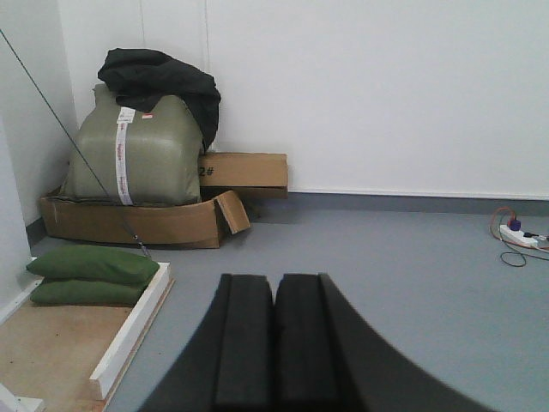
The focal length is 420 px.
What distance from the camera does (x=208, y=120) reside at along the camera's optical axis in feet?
7.110

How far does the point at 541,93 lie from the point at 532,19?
373mm

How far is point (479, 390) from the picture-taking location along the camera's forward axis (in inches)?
48.37

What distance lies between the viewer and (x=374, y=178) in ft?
7.915

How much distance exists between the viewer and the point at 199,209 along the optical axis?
1.935 meters

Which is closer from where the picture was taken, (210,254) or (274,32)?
(210,254)

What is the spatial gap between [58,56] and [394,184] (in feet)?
6.335

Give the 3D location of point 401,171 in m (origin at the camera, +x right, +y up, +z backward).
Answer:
(0.714, 0.119, -2.383)

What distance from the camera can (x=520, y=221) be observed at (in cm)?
233.7

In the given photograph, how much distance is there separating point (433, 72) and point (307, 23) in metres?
0.691

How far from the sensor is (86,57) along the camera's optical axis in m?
2.304

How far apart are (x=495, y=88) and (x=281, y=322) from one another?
2438 millimetres

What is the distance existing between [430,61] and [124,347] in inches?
74.69

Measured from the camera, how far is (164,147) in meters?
1.913

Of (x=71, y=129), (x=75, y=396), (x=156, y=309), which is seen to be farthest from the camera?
(x=71, y=129)

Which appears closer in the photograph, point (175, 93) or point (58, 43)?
point (175, 93)

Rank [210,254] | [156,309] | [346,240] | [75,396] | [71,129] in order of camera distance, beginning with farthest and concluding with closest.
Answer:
1. [71,129]
2. [346,240]
3. [210,254]
4. [156,309]
5. [75,396]

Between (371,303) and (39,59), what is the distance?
1906 mm

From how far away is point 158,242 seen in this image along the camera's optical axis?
1999mm

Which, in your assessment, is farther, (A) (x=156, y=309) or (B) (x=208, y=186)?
(B) (x=208, y=186)

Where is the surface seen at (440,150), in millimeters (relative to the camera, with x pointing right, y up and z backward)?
(905, 228, -2324)

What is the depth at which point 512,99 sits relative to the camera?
2201 mm

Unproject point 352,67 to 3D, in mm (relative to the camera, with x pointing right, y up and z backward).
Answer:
(409, 650, -2211)
